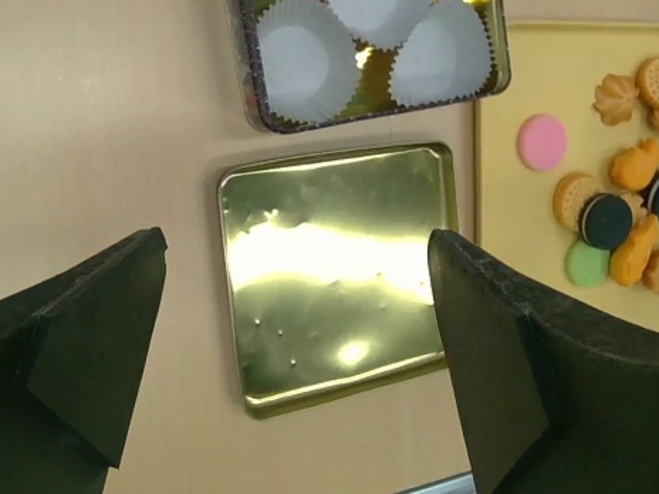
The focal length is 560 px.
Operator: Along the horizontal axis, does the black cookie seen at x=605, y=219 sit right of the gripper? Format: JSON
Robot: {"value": true}
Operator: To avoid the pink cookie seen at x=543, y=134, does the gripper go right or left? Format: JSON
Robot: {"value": "left"}
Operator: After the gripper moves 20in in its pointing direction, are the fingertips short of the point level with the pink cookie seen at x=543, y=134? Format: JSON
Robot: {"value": false}
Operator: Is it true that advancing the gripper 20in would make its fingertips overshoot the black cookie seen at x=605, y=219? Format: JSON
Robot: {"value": true}
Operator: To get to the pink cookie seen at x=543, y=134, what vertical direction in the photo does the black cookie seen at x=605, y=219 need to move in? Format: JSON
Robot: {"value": "up"}
